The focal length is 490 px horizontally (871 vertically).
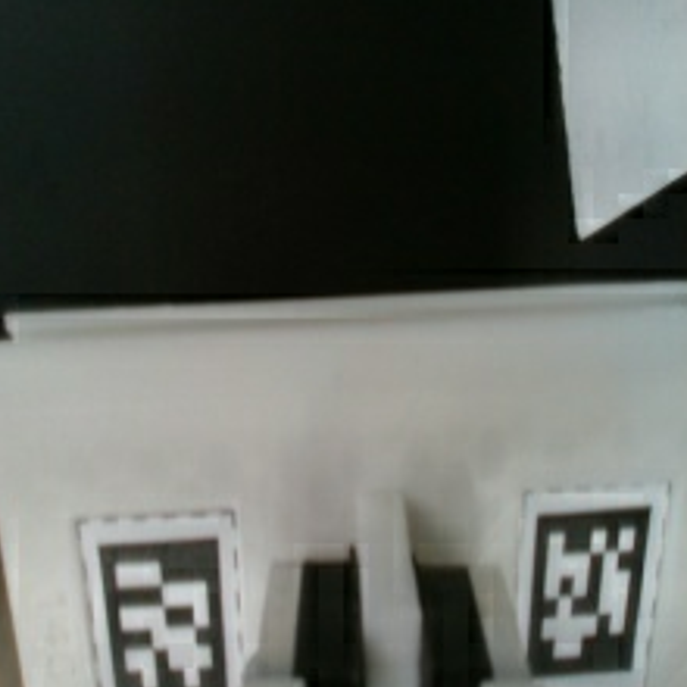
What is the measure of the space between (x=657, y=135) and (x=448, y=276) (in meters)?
0.06

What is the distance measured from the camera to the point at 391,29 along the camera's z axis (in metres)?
0.12

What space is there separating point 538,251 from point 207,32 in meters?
0.09

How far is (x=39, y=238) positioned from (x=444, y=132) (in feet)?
0.33

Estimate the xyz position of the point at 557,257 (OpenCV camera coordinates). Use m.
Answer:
(0.058, -0.013, 0.134)

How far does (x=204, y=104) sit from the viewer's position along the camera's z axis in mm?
120

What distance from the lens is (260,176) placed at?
0.405 feet

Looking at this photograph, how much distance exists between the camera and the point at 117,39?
0.379 ft

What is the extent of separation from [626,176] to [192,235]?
0.367 feet

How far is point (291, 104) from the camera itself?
4.78 inches

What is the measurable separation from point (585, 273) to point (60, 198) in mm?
136

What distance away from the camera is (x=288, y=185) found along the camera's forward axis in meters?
0.12

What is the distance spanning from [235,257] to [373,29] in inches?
1.84

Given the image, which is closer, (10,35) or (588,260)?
(10,35)

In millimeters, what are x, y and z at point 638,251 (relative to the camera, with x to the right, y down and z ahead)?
(80, -14, 134)

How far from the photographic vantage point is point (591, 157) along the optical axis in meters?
0.13

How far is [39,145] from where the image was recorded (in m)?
0.12

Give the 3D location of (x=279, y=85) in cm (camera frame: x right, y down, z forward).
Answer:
(-1.6, -3.5, 12.0)

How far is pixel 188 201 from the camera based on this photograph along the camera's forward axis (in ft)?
0.40
